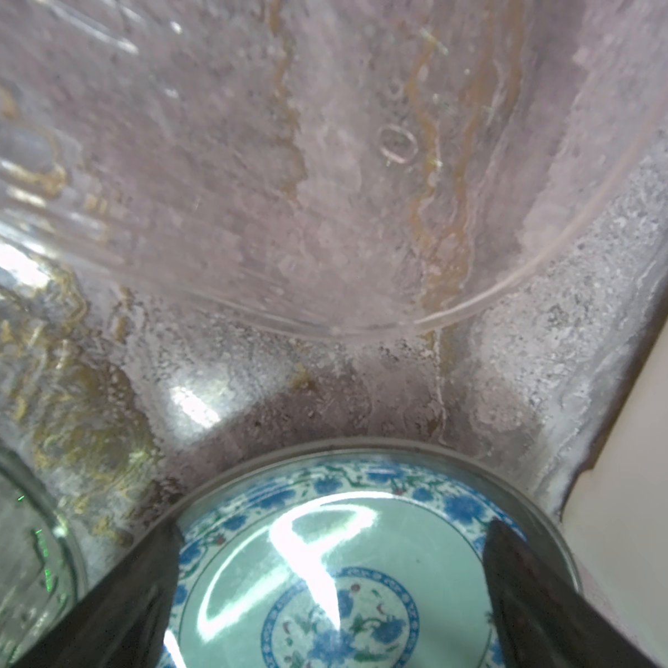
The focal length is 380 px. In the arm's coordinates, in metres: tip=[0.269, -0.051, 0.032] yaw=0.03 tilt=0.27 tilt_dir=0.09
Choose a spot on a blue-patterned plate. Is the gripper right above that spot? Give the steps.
Blue-patterned plate: at (330, 564)
Spot straight below the gripper: (312, 490)
Offset right in the image ~ 0.005 m
Offset up in the image ~ -0.028 m
Image right, in the arm's axes = (cos(yaw), sin(yaw)) = (cos(0.03), sin(0.03)) = (1.000, 0.030)
Image up, in the arm's axes = (-sin(yaw), cos(yaw)) = (-0.030, 1.000)
Move = offset right * image right + offset up * image up = 0.005 * (1.000, 0.030) + (-0.028) * (-0.030, 1.000) = (0.006, -0.028) m
Target = tip + move = (0.269, -0.051) + (0.006, -0.028) = (0.275, -0.079) m
Length of the move = sqrt(0.006**2 + (-0.028)**2) = 0.029 m
Lined up (within 0.02 m)? 0.029 >= 0.02, so no
